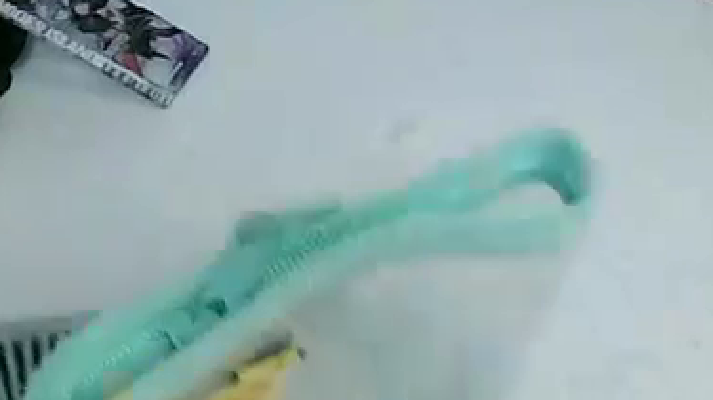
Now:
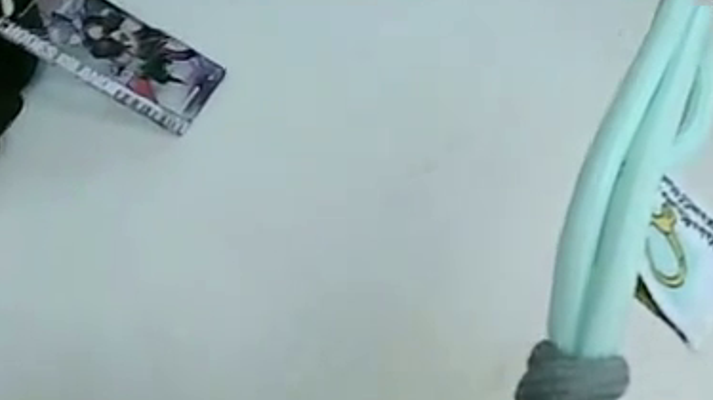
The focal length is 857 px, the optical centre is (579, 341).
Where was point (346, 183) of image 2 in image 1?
[324, 149]
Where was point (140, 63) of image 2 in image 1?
[125, 38]
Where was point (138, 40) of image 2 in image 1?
[123, 17]
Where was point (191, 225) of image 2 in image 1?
[176, 189]
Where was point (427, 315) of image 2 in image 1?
[405, 268]
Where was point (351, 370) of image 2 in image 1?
[333, 319]
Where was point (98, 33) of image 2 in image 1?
[84, 10]
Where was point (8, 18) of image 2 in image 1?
out of view
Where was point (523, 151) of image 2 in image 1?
[493, 118]
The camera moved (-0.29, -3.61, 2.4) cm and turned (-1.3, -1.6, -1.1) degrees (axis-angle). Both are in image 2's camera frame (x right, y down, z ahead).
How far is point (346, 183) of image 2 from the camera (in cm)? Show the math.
Same point in image 1: (324, 149)
Lens distortion: small
Corrected for the turn = (324, 149) rotated by (1.3, 1.6, 1.1) degrees = (352, 125)
Shift in y = 125 - 183 = -58 px
Pixels from centre = 125 - 341 = -216 px
Depth = (focal length * move down - pixels from centre * move ahead) / shift = (857 * (-3.61) - (-216) * 2.4) / (-58) = (-3093.77 - (-518.4)) / (-58) = -2575.37 / (-58) = 44.4 cm
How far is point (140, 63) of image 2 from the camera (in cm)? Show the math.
Same point in image 1: (125, 38)
Lens distortion: small
Corrected for the turn = (125, 38) rotated by (1.3, 1.6, 1.1) degrees = (158, 12)
Shift in y = 12 - 63 = -51 px
Pixels from centre = 12 - 341 = -329 px
Depth = (focal length * move down - pixels from centre * move ahead) / shift = (857 * (-3.61) - (-329) * 2.4) / (-51) = (-3093.77 - (-789.6)) / (-51) = -2304.17 / (-51) = 45.2 cm
